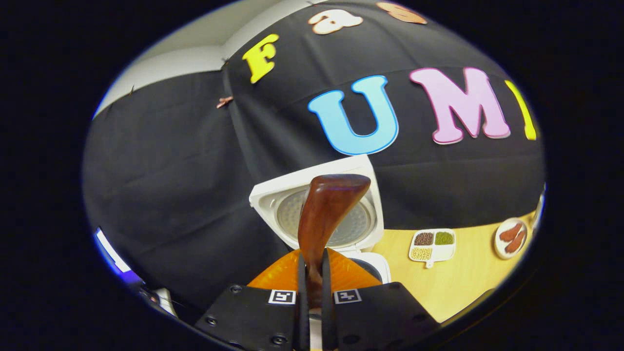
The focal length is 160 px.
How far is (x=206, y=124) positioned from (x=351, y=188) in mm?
1071

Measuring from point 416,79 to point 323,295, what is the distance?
2.019ft

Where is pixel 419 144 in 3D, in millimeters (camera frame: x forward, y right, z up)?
(430, 362, 134)

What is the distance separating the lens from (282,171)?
0.78 metres

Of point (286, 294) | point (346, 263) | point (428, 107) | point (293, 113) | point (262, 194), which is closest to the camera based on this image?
point (286, 294)

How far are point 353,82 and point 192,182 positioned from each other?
961 millimetres

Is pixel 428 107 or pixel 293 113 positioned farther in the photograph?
pixel 293 113

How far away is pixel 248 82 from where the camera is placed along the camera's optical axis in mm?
637

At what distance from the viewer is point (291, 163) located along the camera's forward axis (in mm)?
740

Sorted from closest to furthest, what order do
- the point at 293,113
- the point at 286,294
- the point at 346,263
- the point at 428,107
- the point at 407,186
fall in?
1. the point at 286,294
2. the point at 346,263
3. the point at 428,107
4. the point at 407,186
5. the point at 293,113

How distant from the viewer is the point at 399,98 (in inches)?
15.57

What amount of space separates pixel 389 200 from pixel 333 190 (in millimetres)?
589

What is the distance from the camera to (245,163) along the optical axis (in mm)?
846

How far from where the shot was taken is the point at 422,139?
417 mm

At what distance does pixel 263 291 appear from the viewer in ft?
0.20

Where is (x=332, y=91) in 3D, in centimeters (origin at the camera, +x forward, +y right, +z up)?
(51.5, 7.6, 38.7)

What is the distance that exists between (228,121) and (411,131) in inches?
37.35

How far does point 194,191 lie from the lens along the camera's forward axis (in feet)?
2.32

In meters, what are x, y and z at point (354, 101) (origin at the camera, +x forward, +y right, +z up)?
(0.491, 0.149, 0.323)

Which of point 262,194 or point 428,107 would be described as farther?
point 428,107

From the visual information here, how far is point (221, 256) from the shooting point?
744 mm

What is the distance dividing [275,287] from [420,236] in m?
0.55

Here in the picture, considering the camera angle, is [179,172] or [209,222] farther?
[209,222]
